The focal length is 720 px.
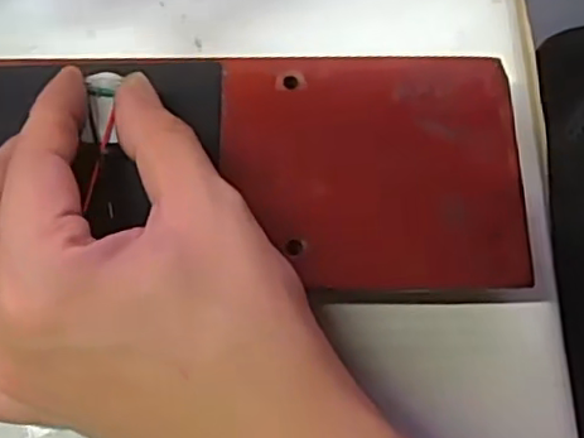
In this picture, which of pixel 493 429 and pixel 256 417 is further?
pixel 493 429

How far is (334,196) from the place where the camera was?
0.25 m

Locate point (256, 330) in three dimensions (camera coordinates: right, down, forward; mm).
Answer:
(-9, 27, 177)

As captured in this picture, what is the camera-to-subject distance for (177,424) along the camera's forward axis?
0.17m

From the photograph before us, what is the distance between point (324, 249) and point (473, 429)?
3.19 inches

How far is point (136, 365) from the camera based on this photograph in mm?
171

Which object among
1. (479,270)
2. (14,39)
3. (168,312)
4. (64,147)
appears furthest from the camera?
(14,39)

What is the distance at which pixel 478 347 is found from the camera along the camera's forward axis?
265mm

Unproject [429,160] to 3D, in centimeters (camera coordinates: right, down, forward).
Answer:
(4.5, -2.0, 25.3)

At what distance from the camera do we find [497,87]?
263mm

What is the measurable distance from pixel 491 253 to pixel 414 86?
0.205 ft

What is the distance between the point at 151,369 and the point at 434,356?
0.407 ft

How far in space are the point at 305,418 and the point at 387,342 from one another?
9.3 cm

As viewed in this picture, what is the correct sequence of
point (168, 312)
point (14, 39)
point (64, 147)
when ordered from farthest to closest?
1. point (14, 39)
2. point (64, 147)
3. point (168, 312)

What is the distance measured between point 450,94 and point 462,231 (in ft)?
0.16

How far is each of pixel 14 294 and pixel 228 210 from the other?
2.42 inches

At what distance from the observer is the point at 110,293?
0.562 feet

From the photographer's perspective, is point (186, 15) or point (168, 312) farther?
point (186, 15)

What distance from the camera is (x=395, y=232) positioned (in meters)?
0.25

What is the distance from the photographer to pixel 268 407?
17.4 cm

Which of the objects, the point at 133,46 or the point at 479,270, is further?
the point at 133,46

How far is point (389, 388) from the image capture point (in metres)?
0.26

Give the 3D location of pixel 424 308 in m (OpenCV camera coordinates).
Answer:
(0.045, 0.031, 0.265)
